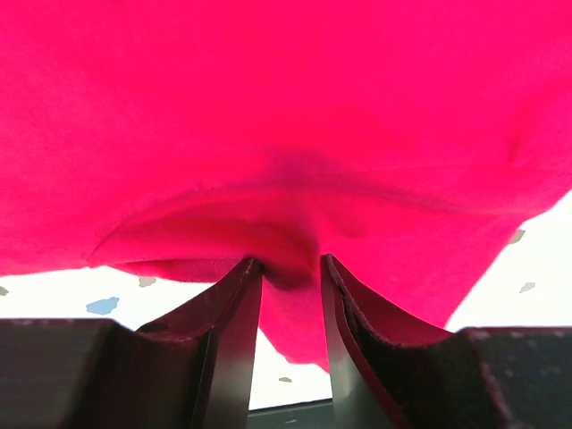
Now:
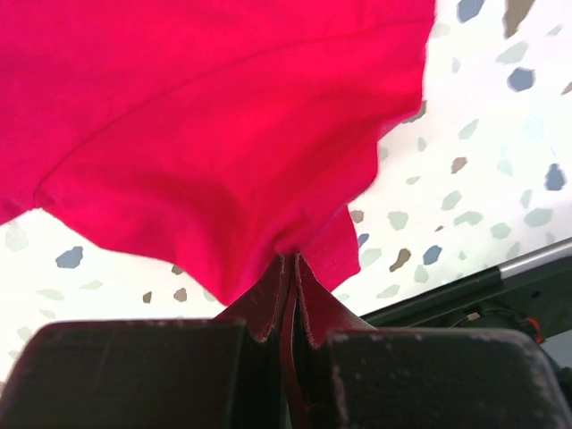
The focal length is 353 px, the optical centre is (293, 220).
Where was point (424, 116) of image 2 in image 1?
[517, 243]
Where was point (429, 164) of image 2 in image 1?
[501, 283]
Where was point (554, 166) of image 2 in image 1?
out of view
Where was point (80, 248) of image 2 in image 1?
[116, 299]
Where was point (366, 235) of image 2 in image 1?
hidden
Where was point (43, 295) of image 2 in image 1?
hidden
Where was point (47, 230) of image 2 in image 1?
[87, 278]
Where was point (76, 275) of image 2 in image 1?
hidden
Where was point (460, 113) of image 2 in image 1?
[551, 247]
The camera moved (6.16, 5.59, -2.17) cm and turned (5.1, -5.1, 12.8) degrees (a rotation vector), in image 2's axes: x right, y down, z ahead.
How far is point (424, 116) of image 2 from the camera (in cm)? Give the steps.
In image 1: (517, 243)
Lens distortion: small
Corrected for the turn = (517, 243) rotated by (-5.1, 5.1, -12.8) degrees = (568, 220)
Shift in x = 568 - 424 = 144 px
Pixels from centre = 568 - 293 = 275 px
Depth = (focal length × move right - pixels from centre × move ahead) / shift = (353 × 6.16 - 275 × (-2.17)) / 144 = (2174.48 - (-596.75)) / 144 = 2771.23 / 144 = 19.2 cm
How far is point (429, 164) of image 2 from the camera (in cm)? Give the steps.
In image 1: (501, 283)
Lens distortion: small
Corrected for the turn = (501, 283) rotated by (-5.1, 5.1, -12.8) degrees = (563, 265)
Shift in x = 563 - 429 = 134 px
Pixels from centre = 563 - 293 = 270 px
Depth = (focal length × move right - pixels from centre × move ahead) / shift = (353 × 6.16 - 270 × (-2.17)) / 134 = (2174.48 - (-585.9)) / 134 = 2760.38 / 134 = 20.6 cm
